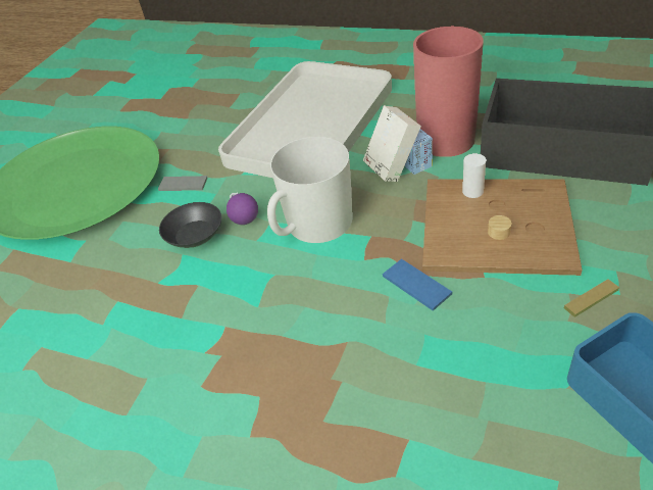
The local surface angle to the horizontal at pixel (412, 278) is 0°.
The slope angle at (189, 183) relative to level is 2°.
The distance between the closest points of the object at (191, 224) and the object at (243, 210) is 0.8 cm.
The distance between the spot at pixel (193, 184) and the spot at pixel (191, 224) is 9.1 cm.
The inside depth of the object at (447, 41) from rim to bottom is 14.8 cm.
